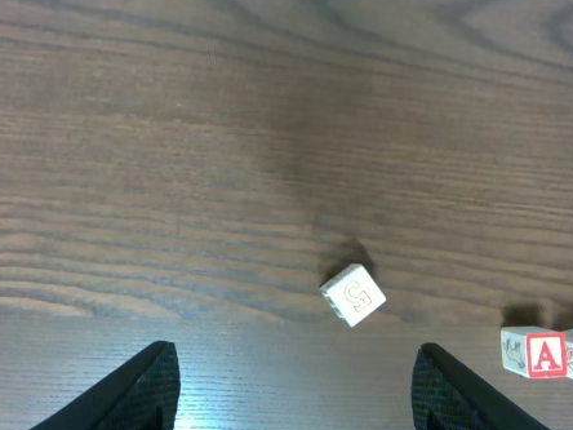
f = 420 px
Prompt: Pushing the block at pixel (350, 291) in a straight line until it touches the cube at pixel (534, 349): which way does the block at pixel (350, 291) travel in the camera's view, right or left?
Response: right

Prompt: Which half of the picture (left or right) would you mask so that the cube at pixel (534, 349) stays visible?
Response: left

